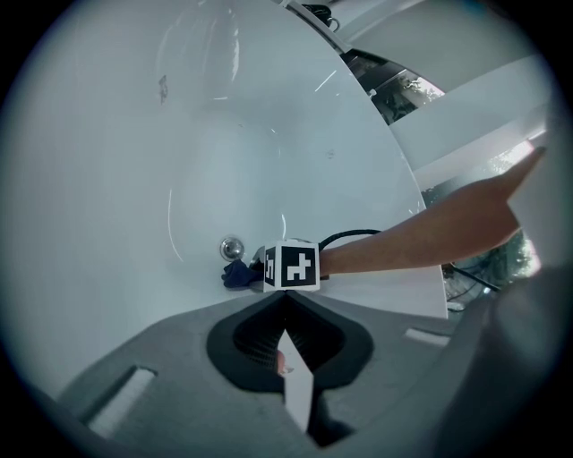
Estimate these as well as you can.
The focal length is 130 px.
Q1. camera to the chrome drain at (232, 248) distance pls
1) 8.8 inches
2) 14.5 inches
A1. 2)

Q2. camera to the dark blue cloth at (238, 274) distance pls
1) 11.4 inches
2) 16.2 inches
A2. 1)

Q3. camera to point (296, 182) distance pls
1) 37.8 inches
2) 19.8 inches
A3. 2)

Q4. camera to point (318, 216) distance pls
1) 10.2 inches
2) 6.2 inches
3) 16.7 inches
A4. 3)

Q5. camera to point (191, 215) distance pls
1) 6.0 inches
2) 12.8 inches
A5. 2)

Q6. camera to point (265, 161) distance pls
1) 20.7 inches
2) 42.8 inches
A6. 1)

